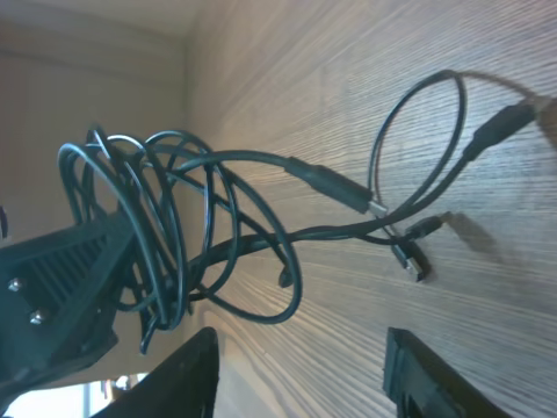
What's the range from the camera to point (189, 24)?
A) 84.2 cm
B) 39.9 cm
A) 84.2 cm

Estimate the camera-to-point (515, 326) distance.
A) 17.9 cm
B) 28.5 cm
A) 17.9 cm

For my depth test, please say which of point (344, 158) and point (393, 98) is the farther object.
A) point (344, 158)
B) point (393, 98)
A) point (344, 158)

